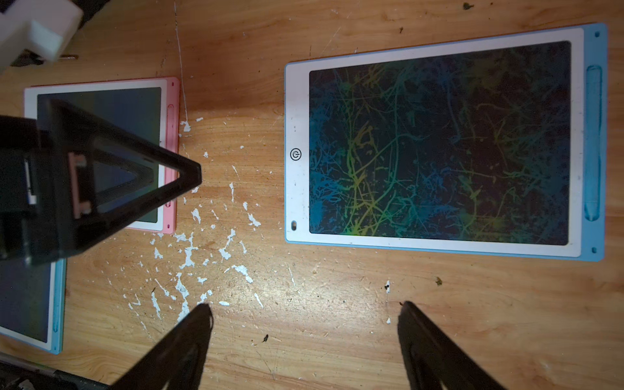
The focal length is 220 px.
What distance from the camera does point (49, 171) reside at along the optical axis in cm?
9.1

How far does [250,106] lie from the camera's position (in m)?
0.262

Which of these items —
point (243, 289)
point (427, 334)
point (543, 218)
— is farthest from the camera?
point (243, 289)

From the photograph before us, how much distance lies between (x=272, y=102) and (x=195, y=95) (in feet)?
0.353

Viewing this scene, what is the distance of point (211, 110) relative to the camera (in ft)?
0.902

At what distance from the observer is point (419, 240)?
0.723 ft

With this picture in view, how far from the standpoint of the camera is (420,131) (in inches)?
8.58

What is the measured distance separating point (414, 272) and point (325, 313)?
0.104 metres

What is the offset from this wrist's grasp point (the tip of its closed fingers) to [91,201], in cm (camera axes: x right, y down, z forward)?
(-10.7, -4.6, 1.3)

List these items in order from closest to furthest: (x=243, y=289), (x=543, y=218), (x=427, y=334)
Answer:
(x=427, y=334), (x=543, y=218), (x=243, y=289)

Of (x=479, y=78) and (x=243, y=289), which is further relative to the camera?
(x=243, y=289)

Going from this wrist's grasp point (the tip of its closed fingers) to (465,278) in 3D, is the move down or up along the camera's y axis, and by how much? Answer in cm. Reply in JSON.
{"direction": "down", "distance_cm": 2.8}

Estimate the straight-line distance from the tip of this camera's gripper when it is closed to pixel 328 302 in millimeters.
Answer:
164

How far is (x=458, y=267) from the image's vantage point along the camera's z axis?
214mm

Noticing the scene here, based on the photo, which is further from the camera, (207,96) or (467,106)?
(207,96)

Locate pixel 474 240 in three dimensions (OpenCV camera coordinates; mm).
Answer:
(161, 44, 210)

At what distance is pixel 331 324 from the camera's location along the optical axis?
0.801 ft

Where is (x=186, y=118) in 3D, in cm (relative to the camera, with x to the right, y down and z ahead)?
(-15.6, -8.9, 28.3)

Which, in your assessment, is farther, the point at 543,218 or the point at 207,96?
the point at 207,96

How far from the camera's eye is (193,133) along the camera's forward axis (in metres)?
0.281

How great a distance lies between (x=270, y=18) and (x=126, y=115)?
0.761ft

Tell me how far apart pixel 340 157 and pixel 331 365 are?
216 millimetres

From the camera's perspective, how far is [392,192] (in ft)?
0.737

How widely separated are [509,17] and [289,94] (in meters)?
0.218

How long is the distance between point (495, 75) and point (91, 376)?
630 millimetres

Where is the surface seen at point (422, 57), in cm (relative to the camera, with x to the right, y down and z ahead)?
(11.5, -12.4, 21.6)

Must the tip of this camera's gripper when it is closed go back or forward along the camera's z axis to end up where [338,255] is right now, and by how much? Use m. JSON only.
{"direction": "forward", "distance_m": 0.146}
